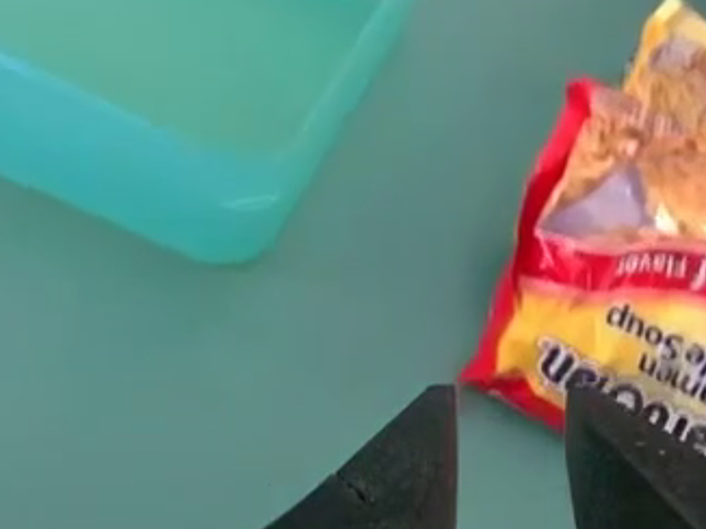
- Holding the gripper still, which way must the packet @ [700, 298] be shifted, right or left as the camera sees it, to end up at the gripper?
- Left.
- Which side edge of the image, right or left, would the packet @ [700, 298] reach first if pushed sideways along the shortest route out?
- Right.
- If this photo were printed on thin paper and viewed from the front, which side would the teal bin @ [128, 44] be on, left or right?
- Left.
